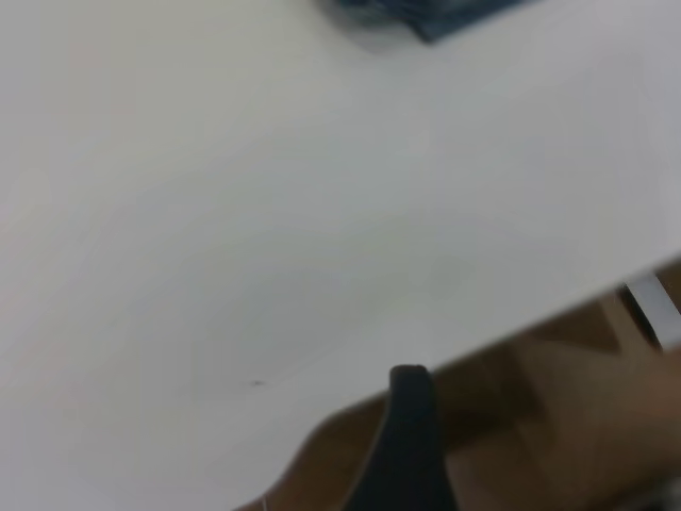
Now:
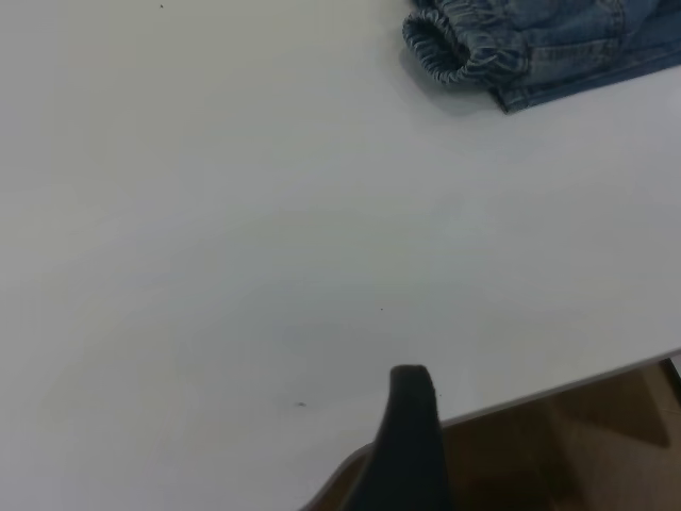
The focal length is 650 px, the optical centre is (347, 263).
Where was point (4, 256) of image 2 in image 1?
out of view
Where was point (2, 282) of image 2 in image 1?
out of view
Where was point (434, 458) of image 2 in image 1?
on the gripper
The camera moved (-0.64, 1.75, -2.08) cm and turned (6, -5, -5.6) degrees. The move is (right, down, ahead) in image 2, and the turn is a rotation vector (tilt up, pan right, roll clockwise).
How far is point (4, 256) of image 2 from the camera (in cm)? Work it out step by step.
Match in image 1: out of view, so can't triangulate
Depth ≈ 40.8 cm
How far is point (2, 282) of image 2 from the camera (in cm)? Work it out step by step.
Match in image 1: out of view, so can't triangulate
Depth ≈ 40.0 cm
